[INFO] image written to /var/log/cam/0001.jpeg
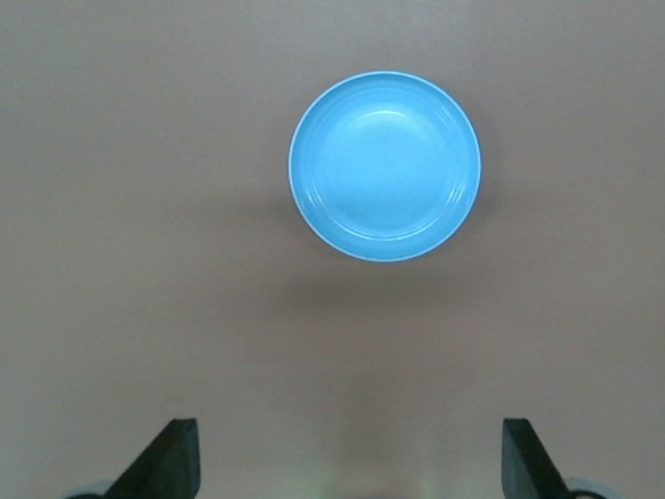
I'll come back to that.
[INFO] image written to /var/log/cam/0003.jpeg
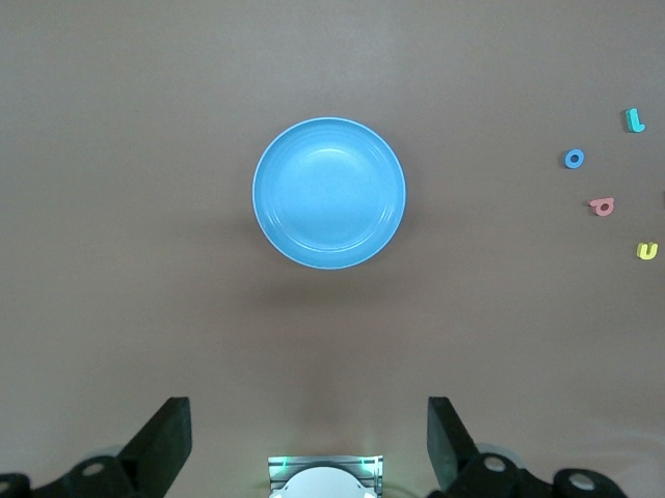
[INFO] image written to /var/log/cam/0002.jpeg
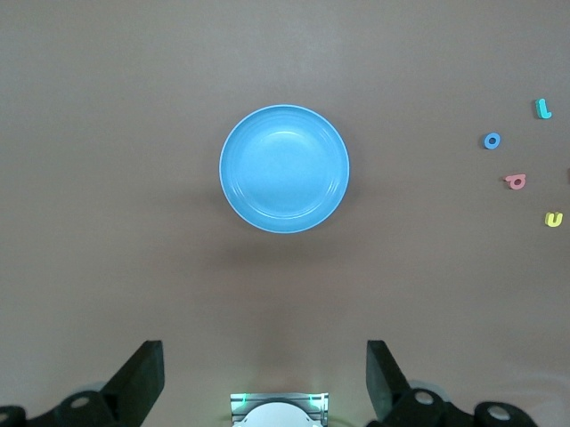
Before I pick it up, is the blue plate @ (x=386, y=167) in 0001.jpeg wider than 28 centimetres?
No.

